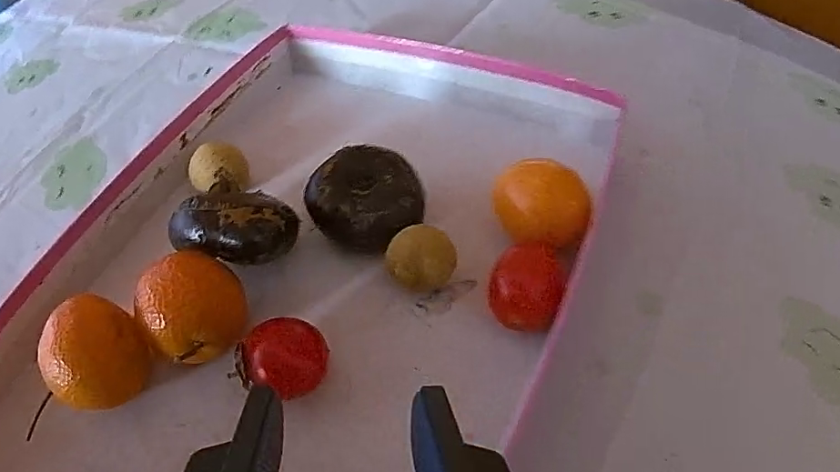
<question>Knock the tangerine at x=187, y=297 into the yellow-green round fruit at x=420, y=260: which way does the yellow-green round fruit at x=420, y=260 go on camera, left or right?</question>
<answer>right</answer>
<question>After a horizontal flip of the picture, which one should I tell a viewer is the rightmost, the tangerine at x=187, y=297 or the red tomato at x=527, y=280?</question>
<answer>the tangerine</answer>
